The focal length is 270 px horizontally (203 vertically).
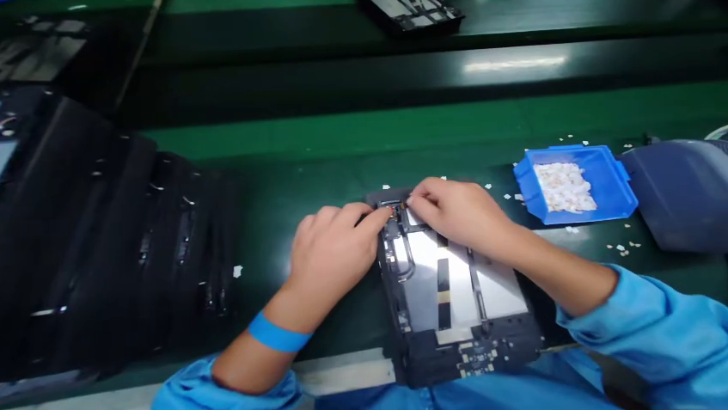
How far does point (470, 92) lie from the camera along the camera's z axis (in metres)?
0.590

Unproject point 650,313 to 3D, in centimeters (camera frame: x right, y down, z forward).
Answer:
(24.1, 12.2, 19.9)

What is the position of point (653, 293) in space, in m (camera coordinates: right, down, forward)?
(0.255, 0.104, 0.207)

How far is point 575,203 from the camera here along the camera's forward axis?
36.4cm

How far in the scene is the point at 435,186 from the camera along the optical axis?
298 mm

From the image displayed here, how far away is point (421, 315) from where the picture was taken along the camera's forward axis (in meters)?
0.307

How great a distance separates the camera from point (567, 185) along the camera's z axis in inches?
14.52

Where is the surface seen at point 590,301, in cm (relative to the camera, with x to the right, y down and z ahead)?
(21.1, 12.0, 22.9)

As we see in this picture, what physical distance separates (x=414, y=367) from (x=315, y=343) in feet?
0.402

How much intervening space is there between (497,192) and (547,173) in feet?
0.305

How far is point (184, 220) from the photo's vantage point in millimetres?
336

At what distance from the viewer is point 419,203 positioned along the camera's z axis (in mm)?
315

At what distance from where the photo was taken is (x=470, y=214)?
0.264 metres

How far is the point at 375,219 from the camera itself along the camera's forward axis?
313mm
